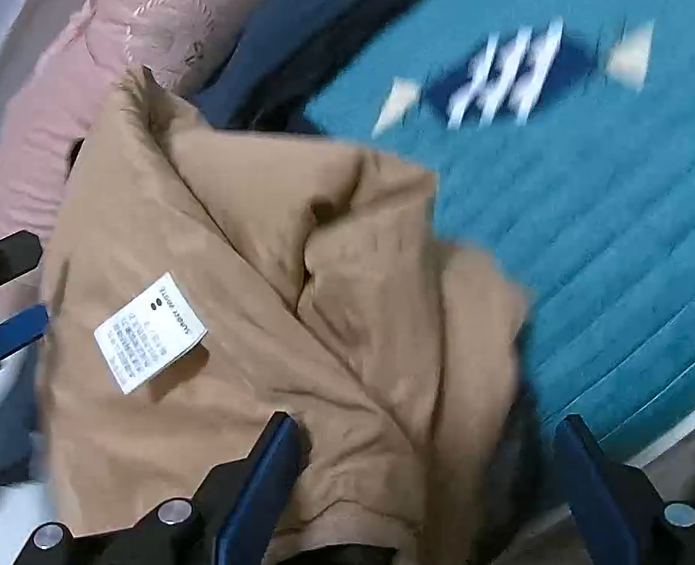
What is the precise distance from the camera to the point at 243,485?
8.2 cm

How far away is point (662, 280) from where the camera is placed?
154 millimetres

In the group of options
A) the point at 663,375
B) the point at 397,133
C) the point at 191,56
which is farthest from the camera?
the point at 191,56

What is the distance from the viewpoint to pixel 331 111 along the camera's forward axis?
0.341m

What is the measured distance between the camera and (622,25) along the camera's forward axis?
0.626 ft

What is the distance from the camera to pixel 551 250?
18.2cm

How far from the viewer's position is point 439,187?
23.6 centimetres

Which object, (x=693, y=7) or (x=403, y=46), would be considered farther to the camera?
(x=403, y=46)

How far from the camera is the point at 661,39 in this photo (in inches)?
6.78

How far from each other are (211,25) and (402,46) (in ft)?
1.025

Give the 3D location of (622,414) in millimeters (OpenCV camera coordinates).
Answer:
(110, 53, 160)

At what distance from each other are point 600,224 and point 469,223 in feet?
0.208

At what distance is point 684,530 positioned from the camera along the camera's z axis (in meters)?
0.055

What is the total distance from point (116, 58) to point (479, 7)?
1.519 feet

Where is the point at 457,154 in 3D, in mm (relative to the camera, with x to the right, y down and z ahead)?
(56, -68, 237)

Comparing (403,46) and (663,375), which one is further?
(403,46)

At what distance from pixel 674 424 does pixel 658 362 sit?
0.029 meters

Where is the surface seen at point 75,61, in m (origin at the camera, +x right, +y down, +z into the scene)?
(-0.398, -0.311, 0.531)

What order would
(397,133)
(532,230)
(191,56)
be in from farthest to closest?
(191,56) → (397,133) → (532,230)

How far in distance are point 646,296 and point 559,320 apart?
38mm

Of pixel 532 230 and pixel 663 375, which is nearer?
pixel 663 375

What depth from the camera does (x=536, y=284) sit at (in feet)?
0.597

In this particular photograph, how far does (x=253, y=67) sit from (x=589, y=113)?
0.328 metres
